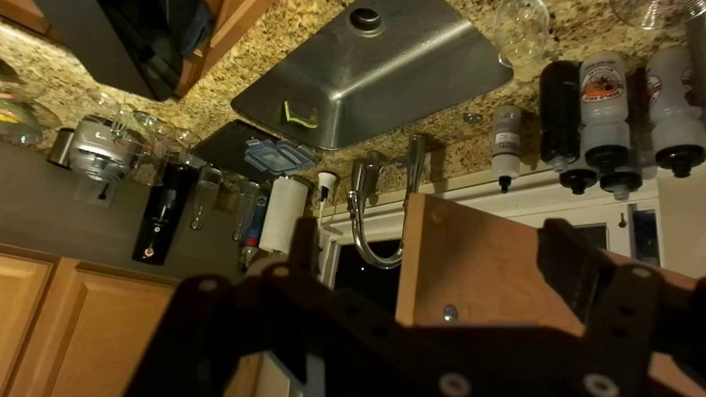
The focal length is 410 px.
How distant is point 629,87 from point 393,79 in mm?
665

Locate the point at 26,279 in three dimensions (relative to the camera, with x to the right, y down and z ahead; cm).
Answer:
(-93.2, 23.2, 117.2)

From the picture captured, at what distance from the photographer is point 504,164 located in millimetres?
950

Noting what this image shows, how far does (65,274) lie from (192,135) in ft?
1.967

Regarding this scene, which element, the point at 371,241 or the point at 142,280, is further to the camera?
the point at 371,241

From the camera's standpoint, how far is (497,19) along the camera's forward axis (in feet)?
2.459

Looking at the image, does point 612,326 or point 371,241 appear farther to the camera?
point 371,241

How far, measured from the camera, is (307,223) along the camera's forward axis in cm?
14.8

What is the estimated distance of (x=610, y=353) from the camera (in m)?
0.076

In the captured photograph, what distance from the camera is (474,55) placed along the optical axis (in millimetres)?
1042

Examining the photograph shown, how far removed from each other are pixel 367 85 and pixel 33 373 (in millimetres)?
1301

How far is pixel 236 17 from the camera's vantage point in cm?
100.8

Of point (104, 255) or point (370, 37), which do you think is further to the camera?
point (104, 255)

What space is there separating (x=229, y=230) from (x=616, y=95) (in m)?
1.553

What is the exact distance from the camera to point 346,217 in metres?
1.550

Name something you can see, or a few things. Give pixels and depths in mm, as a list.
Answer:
- speckled desk (253, 53): 988 mm
- steel sink (379, 80): 1351 mm
- paper towel roll (285, 212): 1654 mm

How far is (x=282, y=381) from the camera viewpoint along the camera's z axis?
1548 mm

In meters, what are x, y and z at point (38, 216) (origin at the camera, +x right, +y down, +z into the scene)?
(-1.194, 0.069, 1.561)
